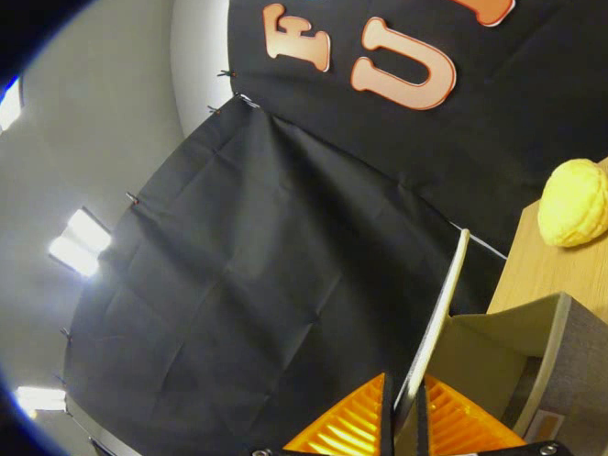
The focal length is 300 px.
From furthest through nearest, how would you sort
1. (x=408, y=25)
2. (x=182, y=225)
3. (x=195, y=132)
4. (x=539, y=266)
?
1. (x=195, y=132)
2. (x=182, y=225)
3. (x=408, y=25)
4. (x=539, y=266)

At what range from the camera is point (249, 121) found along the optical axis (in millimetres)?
1357

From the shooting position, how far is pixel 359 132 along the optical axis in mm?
1054

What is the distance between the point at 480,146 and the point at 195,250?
1.086 meters

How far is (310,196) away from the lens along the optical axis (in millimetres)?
1092

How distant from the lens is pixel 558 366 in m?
0.123

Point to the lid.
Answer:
(441,312)

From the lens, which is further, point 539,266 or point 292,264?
point 292,264

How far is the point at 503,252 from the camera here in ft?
3.184

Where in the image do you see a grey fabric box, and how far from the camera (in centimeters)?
(589,366), 12.3 centimeters

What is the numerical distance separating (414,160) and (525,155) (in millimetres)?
401

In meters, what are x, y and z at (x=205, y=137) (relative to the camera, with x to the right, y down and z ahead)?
(-0.516, -0.502, 1.380)

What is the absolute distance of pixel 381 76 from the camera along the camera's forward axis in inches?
30.20

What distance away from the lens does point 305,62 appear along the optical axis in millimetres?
919

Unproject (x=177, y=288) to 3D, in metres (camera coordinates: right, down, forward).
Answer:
(-0.517, 0.249, 1.097)

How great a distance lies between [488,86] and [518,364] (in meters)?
0.694

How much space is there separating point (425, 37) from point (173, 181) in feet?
3.884

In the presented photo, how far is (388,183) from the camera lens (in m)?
1.053

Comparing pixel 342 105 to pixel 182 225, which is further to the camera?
pixel 182 225

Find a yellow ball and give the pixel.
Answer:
(579, 203)
